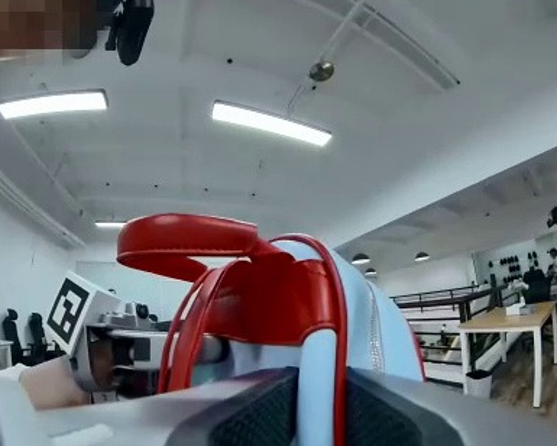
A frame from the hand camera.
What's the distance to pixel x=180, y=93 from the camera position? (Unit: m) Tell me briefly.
Depth: 2.63 m.
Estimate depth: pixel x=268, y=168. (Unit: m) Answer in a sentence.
It's roughly 4.33 m from the lens.
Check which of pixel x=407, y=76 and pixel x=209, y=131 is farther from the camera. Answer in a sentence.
Pixel x=209, y=131 is farther.
